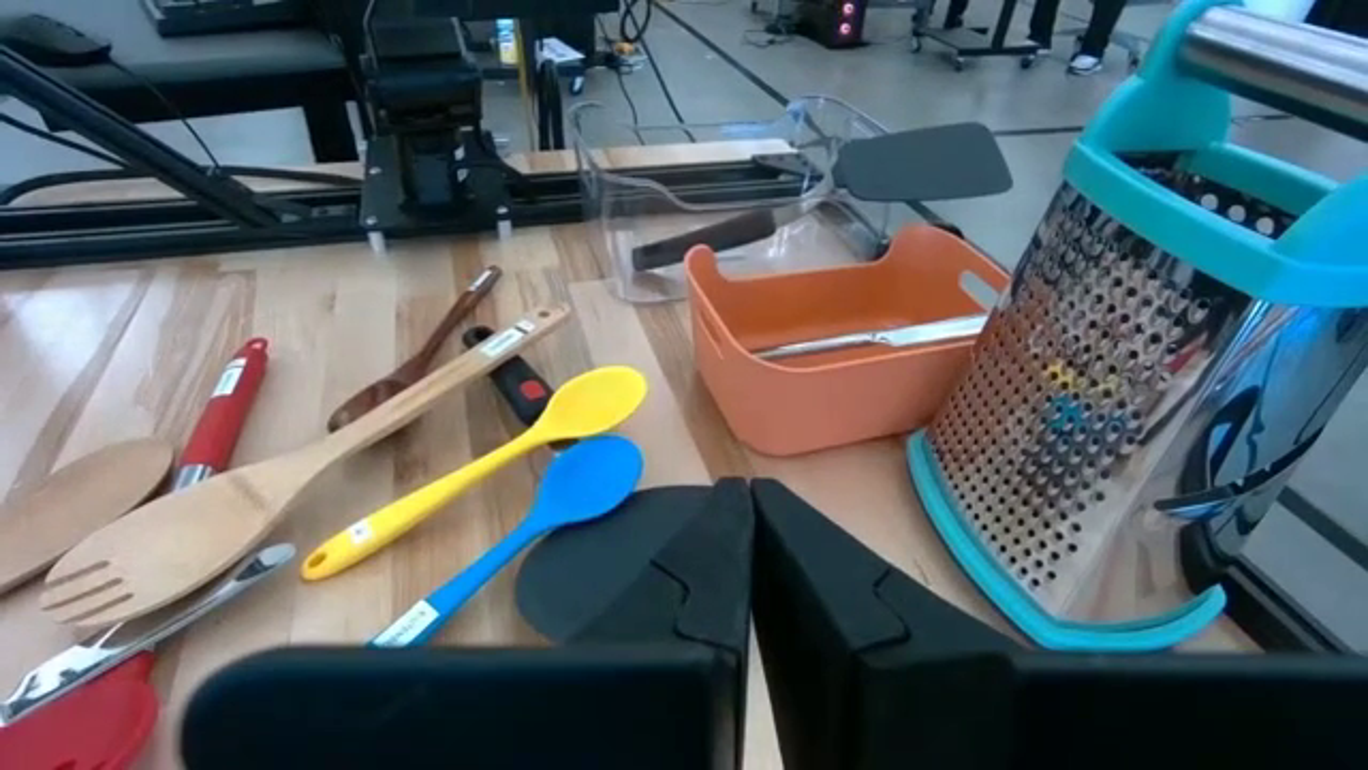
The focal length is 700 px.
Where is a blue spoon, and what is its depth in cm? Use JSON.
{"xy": [591, 478], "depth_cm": 37.2}
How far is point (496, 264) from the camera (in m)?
0.582
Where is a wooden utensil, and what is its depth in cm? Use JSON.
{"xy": [174, 544], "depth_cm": 31.9}
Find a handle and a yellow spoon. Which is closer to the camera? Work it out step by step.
Handle: pixel (381, 527), depth ≈ 34.6 cm
Yellow spoon: pixel (601, 396), depth ≈ 40.2 cm
Comparison: 34.6 < 40.2
Closer: handle
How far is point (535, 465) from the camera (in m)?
0.406
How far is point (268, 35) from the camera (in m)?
0.837
